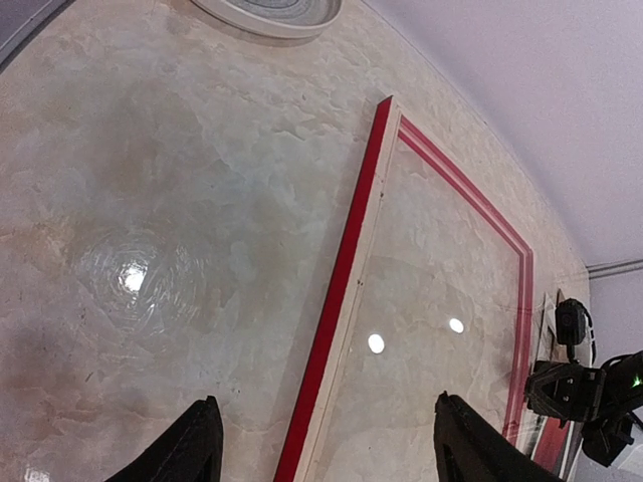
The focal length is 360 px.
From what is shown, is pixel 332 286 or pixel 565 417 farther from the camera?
pixel 565 417

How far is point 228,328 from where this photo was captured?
0.651 feet

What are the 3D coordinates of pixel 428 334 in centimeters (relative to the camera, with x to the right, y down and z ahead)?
(9.6, 8.4, 30.5)

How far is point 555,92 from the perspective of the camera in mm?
426

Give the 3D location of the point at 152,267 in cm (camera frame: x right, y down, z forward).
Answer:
(-9.3, 1.4, 17.9)

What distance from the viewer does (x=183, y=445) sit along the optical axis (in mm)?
68

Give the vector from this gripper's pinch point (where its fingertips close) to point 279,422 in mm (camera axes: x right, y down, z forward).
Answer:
(-28, 63, 109)

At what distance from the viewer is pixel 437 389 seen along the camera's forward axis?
29.8cm

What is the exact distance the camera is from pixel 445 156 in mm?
356

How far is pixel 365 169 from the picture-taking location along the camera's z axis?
29.0 centimetres

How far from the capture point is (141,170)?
184mm

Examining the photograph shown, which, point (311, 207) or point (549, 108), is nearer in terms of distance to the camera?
point (311, 207)

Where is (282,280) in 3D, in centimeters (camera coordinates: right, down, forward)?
(-2.5, 2.5, 22.7)

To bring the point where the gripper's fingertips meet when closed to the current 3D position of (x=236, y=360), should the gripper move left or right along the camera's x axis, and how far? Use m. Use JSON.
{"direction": "left", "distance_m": 0.052}

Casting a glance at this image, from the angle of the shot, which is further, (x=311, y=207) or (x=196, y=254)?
(x=311, y=207)

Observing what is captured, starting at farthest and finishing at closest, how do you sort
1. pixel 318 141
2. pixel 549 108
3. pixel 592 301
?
1. pixel 592 301
2. pixel 549 108
3. pixel 318 141

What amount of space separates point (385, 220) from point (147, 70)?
8.64 inches

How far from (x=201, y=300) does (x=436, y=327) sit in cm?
21.7

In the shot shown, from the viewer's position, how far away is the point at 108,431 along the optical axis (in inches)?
5.63

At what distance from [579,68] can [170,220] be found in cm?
54.2

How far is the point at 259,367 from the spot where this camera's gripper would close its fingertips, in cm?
12.0

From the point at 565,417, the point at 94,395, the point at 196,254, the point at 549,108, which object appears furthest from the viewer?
the point at 549,108

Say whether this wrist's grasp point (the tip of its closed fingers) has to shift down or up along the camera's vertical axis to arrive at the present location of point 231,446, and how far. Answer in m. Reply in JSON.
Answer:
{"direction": "down", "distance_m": 0.070}

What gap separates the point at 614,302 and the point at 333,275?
976mm

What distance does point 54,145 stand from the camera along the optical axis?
0.15 metres

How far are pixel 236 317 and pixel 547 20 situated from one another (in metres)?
0.49

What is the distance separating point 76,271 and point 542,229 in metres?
0.67
